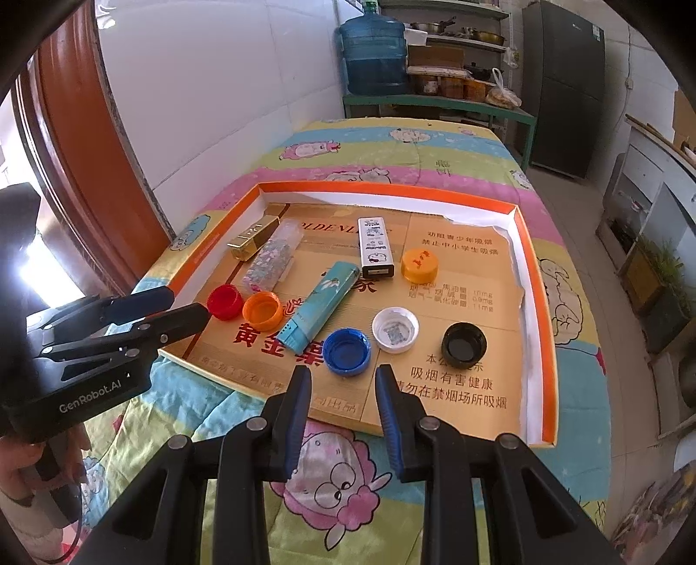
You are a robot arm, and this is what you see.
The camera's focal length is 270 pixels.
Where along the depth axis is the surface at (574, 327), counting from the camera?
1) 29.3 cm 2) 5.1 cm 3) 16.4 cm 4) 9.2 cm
3)
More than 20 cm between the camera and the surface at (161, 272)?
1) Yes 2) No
1)
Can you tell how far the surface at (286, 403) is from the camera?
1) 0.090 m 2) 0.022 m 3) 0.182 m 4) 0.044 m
1)
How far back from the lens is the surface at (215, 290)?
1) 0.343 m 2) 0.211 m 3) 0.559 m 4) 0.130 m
2)
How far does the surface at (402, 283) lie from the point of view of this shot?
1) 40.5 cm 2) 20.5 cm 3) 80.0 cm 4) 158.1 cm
2)
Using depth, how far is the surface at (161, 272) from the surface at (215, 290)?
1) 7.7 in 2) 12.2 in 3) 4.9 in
3)
